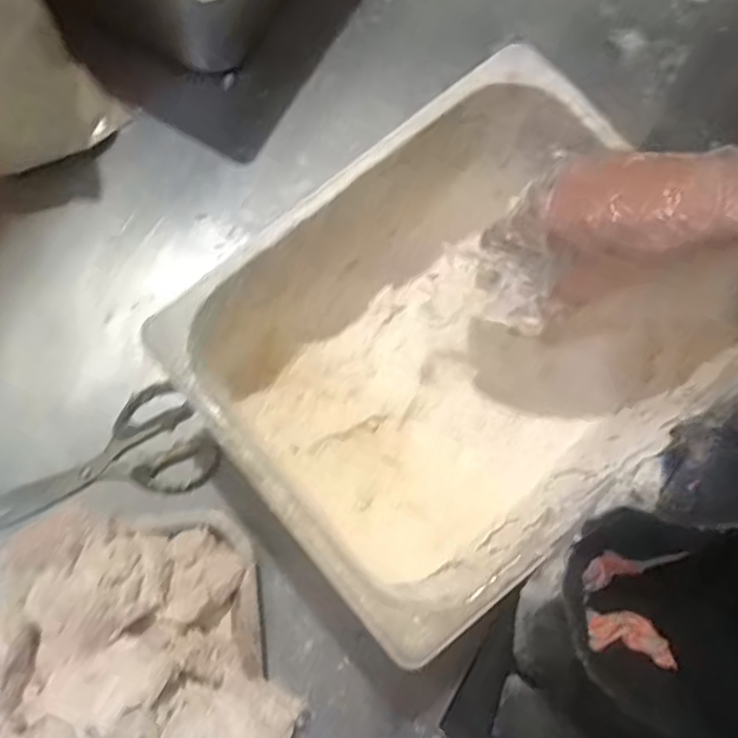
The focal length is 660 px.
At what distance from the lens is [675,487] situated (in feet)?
1.066

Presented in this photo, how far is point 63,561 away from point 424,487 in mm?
274

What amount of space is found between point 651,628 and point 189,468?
352 mm

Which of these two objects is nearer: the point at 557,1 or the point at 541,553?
the point at 541,553

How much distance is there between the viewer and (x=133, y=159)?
58.5cm

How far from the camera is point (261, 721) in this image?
43.0cm

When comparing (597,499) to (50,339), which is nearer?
(597,499)

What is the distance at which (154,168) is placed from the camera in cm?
58.7

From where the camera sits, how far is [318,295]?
1.767 ft

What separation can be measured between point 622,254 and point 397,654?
0.870 feet

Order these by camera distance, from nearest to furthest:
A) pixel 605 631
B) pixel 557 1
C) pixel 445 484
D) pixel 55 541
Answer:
pixel 605 631, pixel 55 541, pixel 445 484, pixel 557 1

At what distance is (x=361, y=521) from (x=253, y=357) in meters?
0.157

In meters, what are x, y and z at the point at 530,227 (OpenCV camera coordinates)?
(0.097, -0.085, 0.426)

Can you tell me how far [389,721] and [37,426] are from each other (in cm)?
38.0

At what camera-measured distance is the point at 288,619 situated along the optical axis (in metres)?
0.509

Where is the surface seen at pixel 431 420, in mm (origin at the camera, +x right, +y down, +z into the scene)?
(48, 42, 534)

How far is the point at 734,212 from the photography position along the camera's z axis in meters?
0.370

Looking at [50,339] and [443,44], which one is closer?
[50,339]

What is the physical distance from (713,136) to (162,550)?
605mm

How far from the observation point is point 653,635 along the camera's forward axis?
301 mm

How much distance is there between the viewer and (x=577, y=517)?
1.296ft

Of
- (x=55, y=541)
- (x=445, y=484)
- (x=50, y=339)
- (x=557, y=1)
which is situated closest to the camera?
(x=55, y=541)

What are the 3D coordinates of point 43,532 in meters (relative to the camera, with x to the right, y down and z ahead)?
(-0.240, 0.120, 0.458)
